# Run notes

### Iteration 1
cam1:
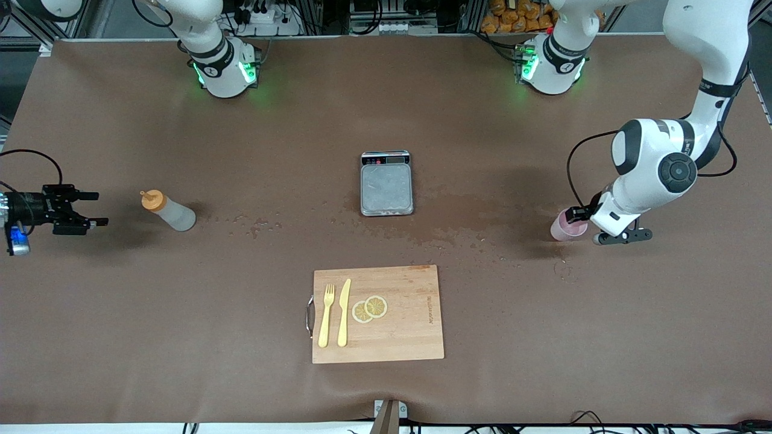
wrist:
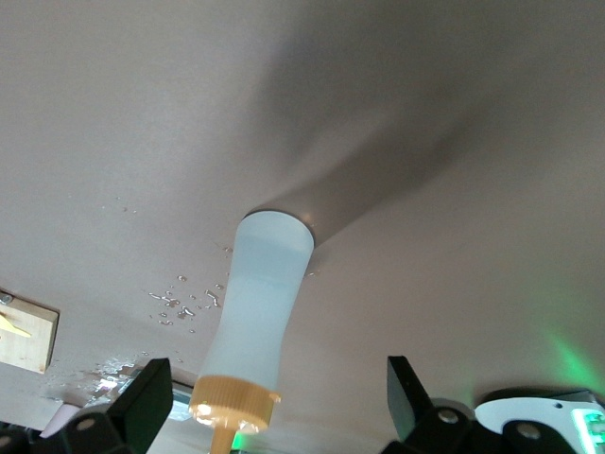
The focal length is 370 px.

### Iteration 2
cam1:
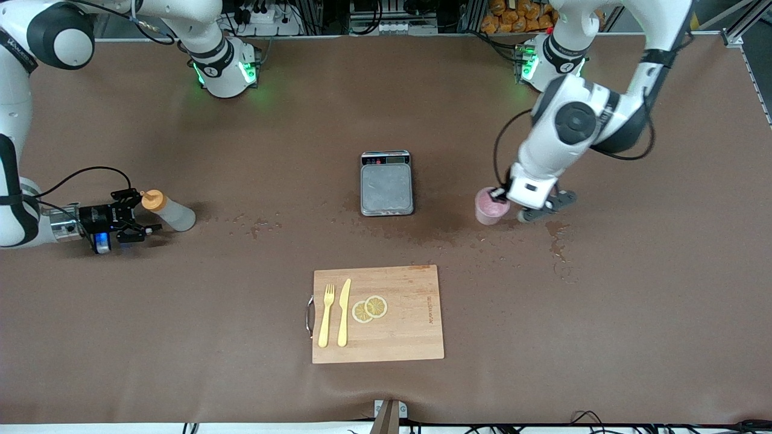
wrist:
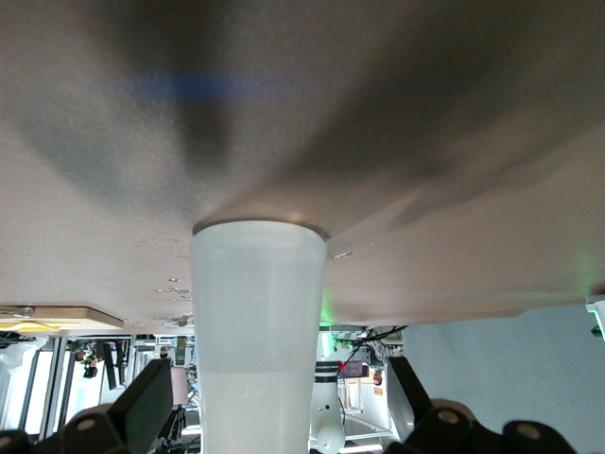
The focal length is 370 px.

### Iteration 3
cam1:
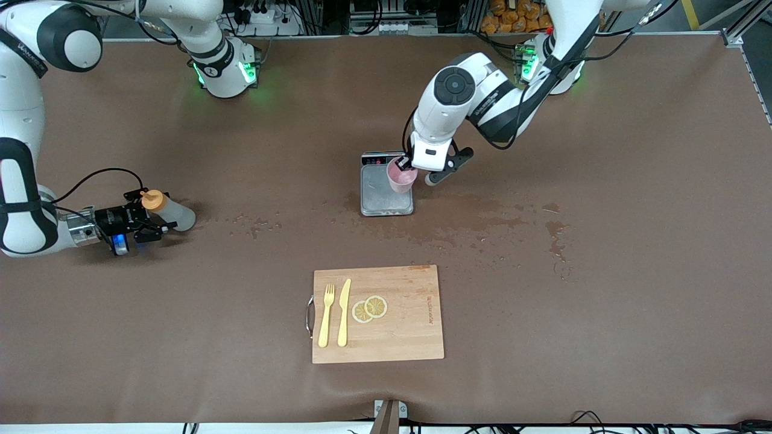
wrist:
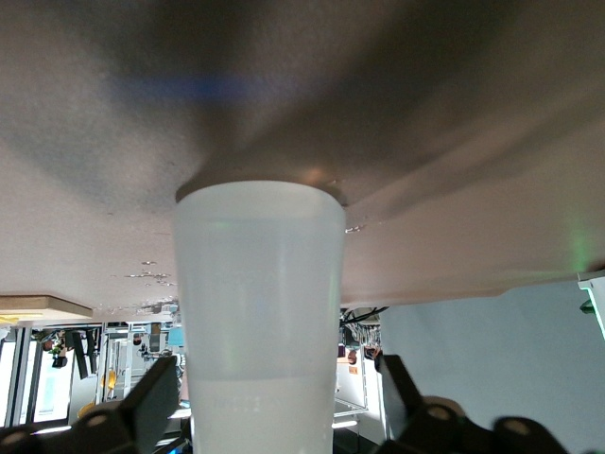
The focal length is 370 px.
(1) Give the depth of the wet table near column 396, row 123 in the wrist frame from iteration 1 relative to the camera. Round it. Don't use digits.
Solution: nine inches
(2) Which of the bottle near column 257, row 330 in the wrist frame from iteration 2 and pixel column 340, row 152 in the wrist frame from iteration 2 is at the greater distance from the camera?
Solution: the bottle near column 257, row 330 in the wrist frame from iteration 2
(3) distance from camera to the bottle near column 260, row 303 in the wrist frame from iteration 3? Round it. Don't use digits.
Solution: five inches
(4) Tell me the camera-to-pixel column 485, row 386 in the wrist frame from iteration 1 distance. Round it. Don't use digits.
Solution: twenty-one inches
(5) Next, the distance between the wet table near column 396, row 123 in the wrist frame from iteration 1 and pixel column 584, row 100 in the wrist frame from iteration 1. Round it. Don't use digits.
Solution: four inches
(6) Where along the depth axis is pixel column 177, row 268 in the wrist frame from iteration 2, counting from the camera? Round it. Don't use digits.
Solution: eleven inches
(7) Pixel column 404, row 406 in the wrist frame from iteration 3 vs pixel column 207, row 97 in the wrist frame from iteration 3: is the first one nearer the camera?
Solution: no
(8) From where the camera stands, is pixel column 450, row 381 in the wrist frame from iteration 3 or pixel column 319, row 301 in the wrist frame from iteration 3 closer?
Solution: pixel column 319, row 301 in the wrist frame from iteration 3
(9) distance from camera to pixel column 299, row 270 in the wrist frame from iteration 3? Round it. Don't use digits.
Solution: five inches
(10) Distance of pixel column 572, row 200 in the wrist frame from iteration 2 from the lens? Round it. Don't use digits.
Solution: six inches
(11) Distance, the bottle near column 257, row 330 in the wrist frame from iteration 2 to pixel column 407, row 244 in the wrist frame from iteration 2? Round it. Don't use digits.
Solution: four inches
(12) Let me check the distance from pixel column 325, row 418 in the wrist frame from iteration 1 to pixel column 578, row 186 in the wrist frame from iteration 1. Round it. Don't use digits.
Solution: twenty-seven inches
